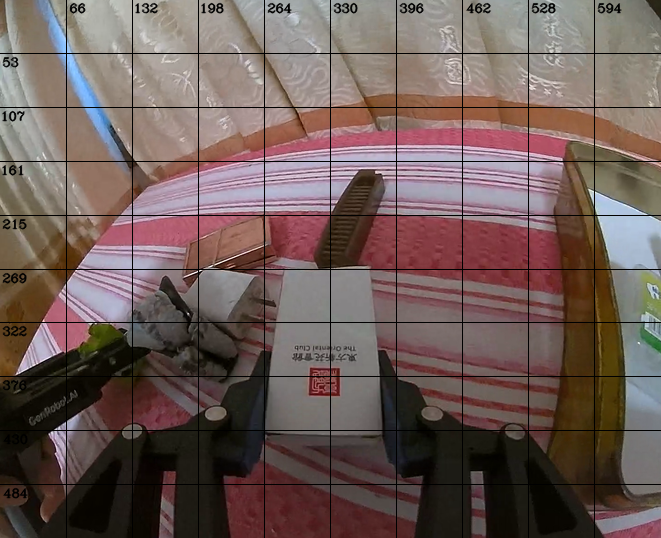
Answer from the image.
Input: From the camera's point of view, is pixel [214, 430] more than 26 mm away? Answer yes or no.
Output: yes
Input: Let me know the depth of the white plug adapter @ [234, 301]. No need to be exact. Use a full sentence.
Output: The scene depth at the white plug adapter @ [234, 301] is 153 mm.
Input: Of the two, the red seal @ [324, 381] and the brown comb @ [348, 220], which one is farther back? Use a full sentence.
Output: Seen from the camera, of the red seal @ [324, 381] and the brown comb @ [348, 220] the further one is the brown comb.
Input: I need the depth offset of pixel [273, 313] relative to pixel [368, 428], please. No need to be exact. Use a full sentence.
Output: Pixel [273, 313] is farther from the camera than pixel [368, 428] by 83 mm.
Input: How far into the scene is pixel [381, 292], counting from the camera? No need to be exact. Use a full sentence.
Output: Pixel [381, 292] sits 157 mm from the camera.
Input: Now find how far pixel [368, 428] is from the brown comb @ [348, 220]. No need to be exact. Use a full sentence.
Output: The segment joining the brown comb @ [348, 220] and pixel [368, 428] has a length of 132 mm.
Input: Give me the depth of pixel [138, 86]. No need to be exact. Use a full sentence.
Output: The scene depth at pixel [138, 86] is 317 mm.
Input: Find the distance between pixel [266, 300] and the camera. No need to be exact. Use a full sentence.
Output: Pixel [266, 300] has a depth from the camera of 172 mm.
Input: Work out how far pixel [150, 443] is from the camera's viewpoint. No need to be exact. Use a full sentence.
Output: From where the picture was taken, pixel [150, 443] is about 58 mm away.
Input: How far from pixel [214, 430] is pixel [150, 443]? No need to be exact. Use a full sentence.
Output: Measured in 3D, the distance from pixel [150, 443] to pixel [214, 430] is 21 mm.
